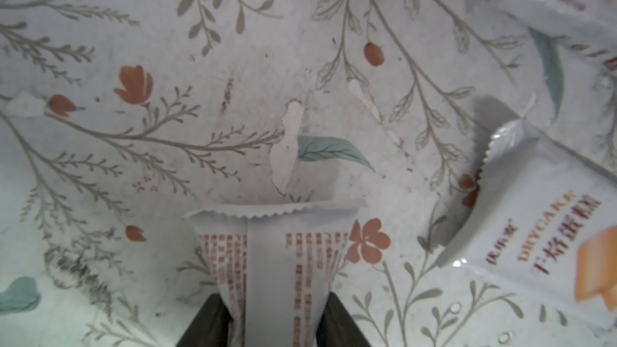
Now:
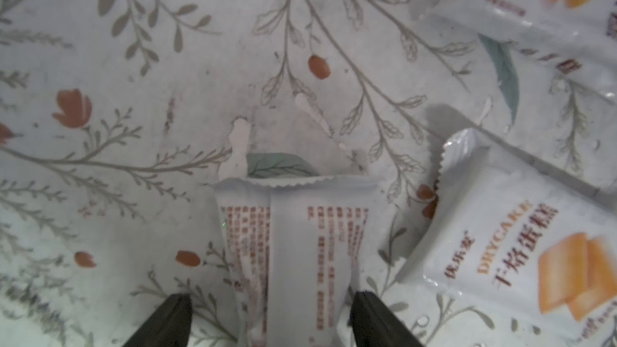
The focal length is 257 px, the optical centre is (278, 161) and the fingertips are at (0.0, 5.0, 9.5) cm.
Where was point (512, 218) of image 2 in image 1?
[555, 208]
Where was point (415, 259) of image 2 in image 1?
[454, 246]
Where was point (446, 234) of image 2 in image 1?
[490, 221]
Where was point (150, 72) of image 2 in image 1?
[211, 52]
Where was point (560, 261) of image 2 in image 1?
[598, 252]
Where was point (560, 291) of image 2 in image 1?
[596, 281]
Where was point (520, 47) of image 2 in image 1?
[571, 43]
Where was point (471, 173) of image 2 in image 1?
[518, 163]
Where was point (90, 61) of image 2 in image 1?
[154, 38]
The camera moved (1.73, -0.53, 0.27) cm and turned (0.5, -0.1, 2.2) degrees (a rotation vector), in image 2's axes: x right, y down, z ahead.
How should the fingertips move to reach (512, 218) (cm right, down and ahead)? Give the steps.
Match in image 1: (555, 208)
Lens distortion: small
With the camera's turn undone = (555, 208) rotated by (-0.5, 0.1, -2.2) degrees = (558, 200)
Disparity in x = 558 - 512 = 46 px
Pixels from centre = 558 - 278 = 280 px
Depth = (focal length × move right - pixels from centre × move ahead) / disparity = (257 × 1.73 - 280 × 0.27) / 46 = (444.61 - 75.6) / 46 = 369.01 / 46 = 8.0 cm
Right of the camera = (x - centre x) × depth / focal length = (512 - 278) × 8.0 / 257 = 7.3 cm
Down from the camera = (y - centre y) × depth / focal length = (218 - 161) × 8.0 / 257 = 1.8 cm
Offset = (right, down, depth) - fingertips = (7.3, 1.8, 8.0) - (0.0, 5.0, 9.5) = (7.3, -3.2, -1.5) cm
Between the fingers? no
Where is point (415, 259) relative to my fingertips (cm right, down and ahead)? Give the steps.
Match in image 1: (454, 246)
Lens distortion: small
With the camera's turn undone = (454, 246) rotated by (-0.5, 0.1, -2.2) degrees = (458, 242)
Disparity in x = 458 - 415 = 43 px
Pixels from centre = 458 - 278 = 180 px
Depth = (focal length × move right - pixels from centre × move ahead) / disparity = (257 × 1.73 - 180 × 0.27) / 43 = (444.61 - 48.6) / 43 = 396.01 / 43 = 9.2 cm
Right of the camera ≈ 4.9 cm
Down from the camera ≈ 3.3 cm
Offset = (right, down, depth) - fingertips = (4.9, 3.3, 9.2) - (0.0, 5.0, 9.5) = (4.9, -1.7, -0.3) cm
Between the fingers? maybe
